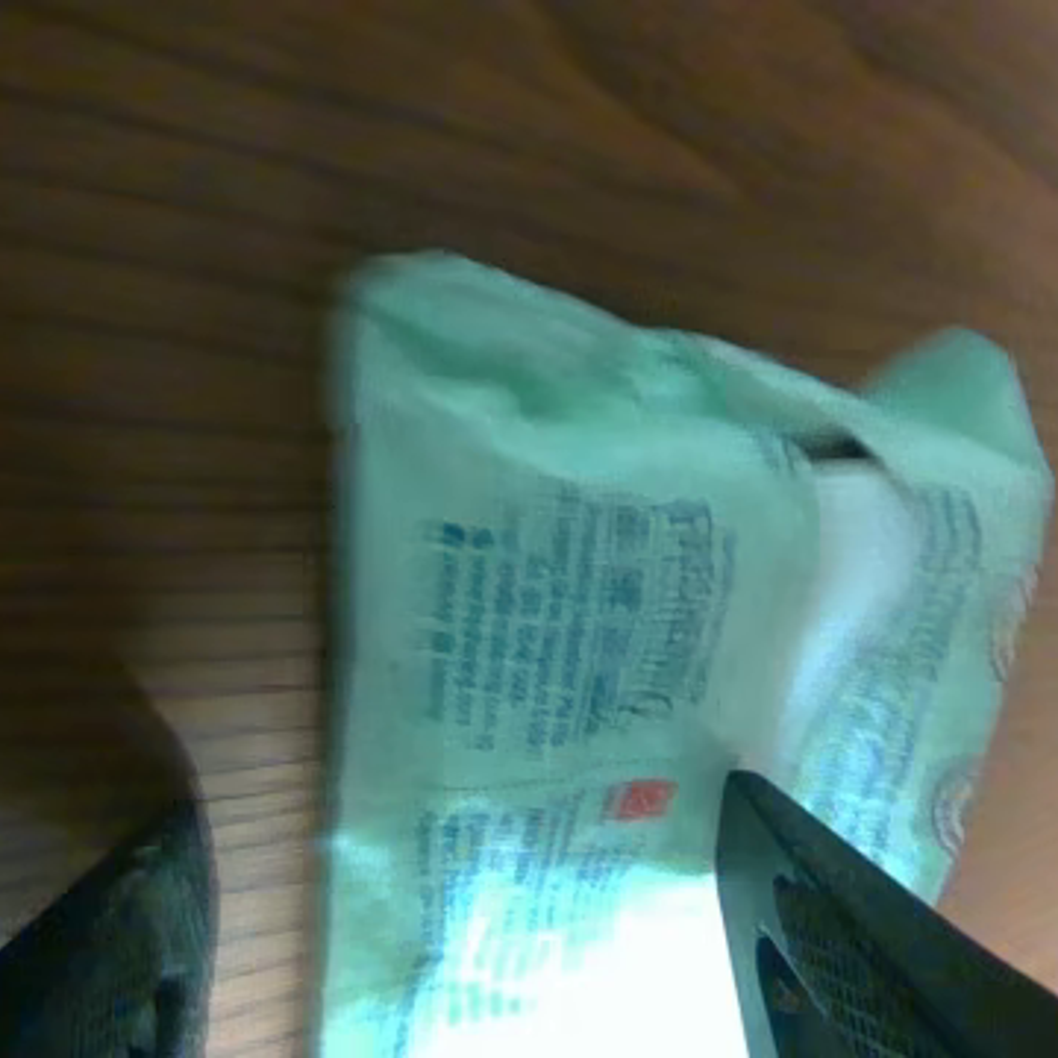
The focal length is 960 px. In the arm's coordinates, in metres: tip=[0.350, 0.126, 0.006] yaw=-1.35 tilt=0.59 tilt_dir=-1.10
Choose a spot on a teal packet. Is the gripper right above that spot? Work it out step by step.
Teal packet: at (689, 553)
Where the gripper would land: (412, 853)
Offset right in the picture ≈ 0.026 m
Offset up in the picture ≈ 0.031 m
Picture right, in the arm's axes = (cos(yaw), sin(yaw)) = (cos(-1.35), sin(-1.35)) = (0.219, -0.976)
Picture up, in the arm's axes = (-sin(yaw), cos(yaw)) = (0.976, 0.219)
Move = offset right * picture right + offset up * picture up = 0.026 * (0.219, -0.976) + 0.031 * (0.976, 0.219) = (0.036, -0.019) m
New position = tip + move = (0.350, 0.126) + (0.036, -0.019) = (0.386, 0.107) m
Distance to move = sqrt(0.036^2 + (-0.019)^2) = 0.041 m
Lined up (within 0.02 m)? 0.041 >= 0.02, so no
